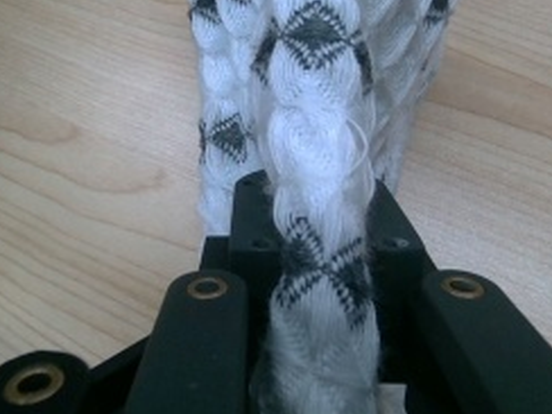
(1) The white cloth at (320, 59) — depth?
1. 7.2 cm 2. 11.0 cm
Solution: 1. 7.2 cm
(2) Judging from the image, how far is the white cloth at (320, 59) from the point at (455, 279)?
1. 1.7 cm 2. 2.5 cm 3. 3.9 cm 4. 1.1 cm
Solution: 3. 3.9 cm
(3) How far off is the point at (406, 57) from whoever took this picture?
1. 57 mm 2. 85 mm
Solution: 2. 85 mm
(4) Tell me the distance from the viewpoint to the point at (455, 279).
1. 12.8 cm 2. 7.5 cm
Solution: 2. 7.5 cm
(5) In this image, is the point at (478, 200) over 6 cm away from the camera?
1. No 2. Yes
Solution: 2. Yes
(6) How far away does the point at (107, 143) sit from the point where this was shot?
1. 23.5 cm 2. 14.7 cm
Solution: 2. 14.7 cm
